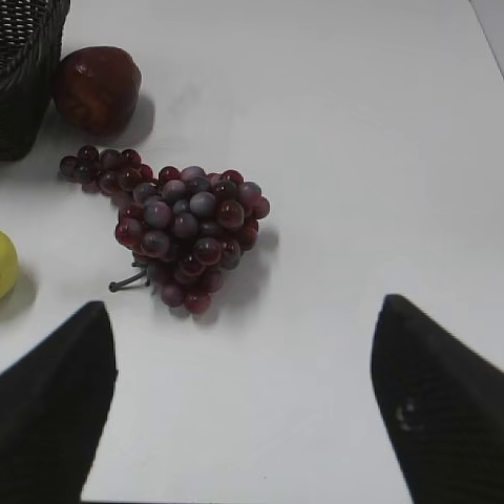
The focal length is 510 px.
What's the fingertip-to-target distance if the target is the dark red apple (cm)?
35.9 cm.
